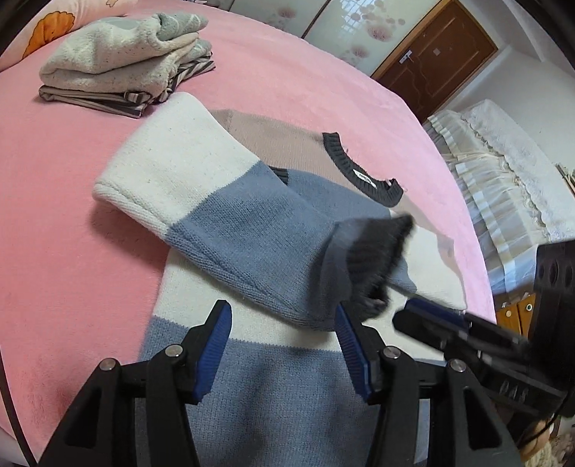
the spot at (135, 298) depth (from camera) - 137 millimetres.
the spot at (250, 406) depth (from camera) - 131 millimetres.
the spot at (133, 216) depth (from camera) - 127 millimetres.
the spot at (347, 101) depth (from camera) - 577 millimetres.
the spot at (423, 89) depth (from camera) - 2092 millimetres.
